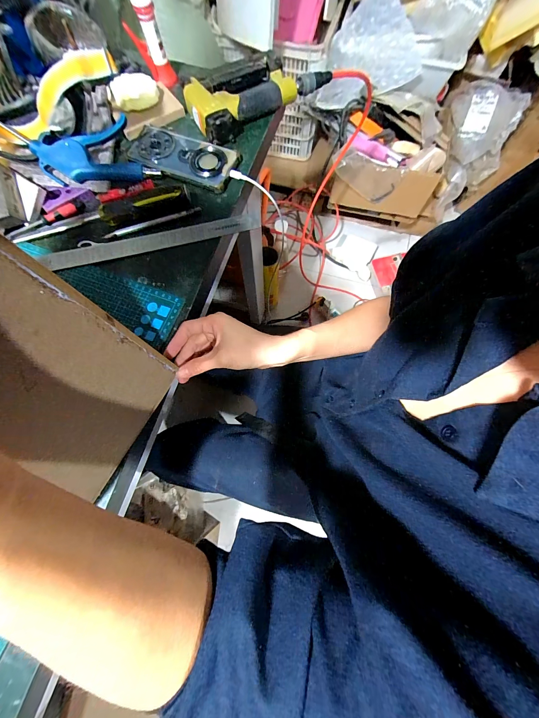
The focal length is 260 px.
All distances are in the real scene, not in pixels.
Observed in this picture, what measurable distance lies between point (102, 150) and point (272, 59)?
1.086 feet

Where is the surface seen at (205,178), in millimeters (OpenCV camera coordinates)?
(-96, -273, 397)

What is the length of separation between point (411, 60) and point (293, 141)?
471 mm

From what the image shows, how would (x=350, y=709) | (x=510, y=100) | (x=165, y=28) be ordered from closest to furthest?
1. (x=350, y=709)
2. (x=165, y=28)
3. (x=510, y=100)

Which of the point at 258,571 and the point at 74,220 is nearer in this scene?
the point at 258,571

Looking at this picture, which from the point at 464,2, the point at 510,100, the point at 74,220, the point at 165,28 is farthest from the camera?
the point at 510,100

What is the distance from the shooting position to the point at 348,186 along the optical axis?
3.192 feet

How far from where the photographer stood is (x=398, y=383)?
22.7 centimetres

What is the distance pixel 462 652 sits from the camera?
0.414 feet

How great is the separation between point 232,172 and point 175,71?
0.271 metres

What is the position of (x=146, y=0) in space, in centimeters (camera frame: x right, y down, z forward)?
(-17.9, -52.3, 38.4)

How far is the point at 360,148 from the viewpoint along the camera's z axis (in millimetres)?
903

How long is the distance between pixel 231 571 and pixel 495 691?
13.5 centimetres

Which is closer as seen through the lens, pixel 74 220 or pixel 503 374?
pixel 503 374

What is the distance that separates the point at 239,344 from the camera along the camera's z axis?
1.037 feet

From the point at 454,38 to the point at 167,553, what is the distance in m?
1.432

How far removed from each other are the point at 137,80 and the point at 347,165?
0.730 metres

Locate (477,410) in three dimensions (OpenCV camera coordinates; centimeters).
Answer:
(14.2, 3.5, 18.0)

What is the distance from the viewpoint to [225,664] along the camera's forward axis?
5.75 inches

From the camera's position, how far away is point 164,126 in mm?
439

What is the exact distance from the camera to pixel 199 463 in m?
0.476

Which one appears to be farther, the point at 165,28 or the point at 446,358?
the point at 165,28

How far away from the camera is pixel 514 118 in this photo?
2.998ft
